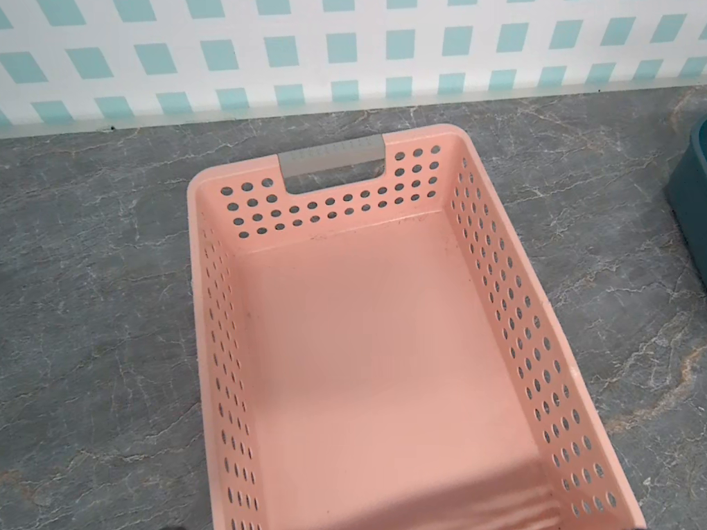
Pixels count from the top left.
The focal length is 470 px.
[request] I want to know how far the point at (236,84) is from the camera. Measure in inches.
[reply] 20.3 inches
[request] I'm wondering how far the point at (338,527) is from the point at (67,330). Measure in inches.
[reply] 10.0 inches
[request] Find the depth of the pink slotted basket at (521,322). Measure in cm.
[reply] 31.1 centimetres
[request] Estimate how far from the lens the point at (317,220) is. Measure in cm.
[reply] 40.0 centimetres
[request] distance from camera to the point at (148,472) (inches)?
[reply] 12.9 inches
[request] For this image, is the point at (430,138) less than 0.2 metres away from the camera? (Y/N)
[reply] N
